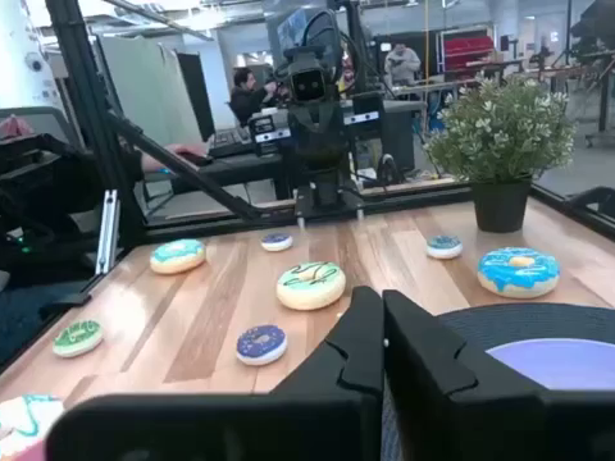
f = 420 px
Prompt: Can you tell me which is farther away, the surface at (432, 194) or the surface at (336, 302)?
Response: the surface at (432, 194)

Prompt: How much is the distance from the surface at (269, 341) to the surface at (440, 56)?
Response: ~135.4 in

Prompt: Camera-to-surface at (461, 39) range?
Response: ~128.9 in

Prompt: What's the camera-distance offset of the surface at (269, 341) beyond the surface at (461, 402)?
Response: ~13.6 in

